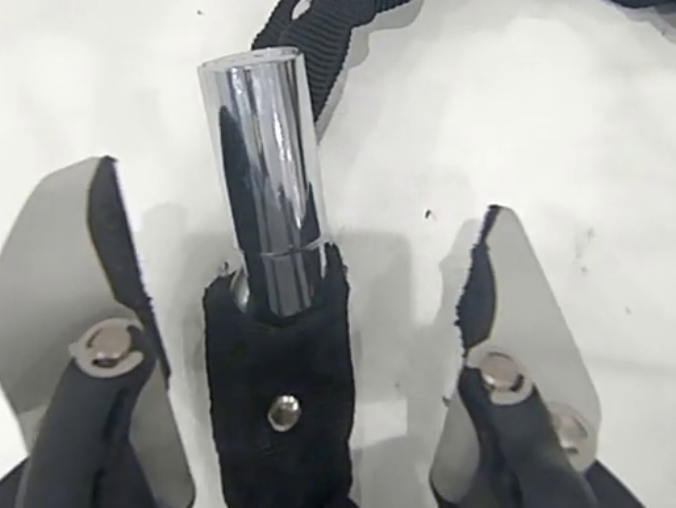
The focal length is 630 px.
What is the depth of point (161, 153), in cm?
14.9
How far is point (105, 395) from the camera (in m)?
0.08
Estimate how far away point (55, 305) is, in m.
0.09
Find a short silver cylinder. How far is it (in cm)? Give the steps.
Location: (253, 92)
Edges: (248, 51), (301, 310)
Apparent size = sqrt((301 - 248)^2 + (310 - 51)^2) = 264 px
Physical size ≈ 4.7 cm
Depth = focal length * physical size / apparent size = 630 * 4.7 / 264 = 11.2 cm
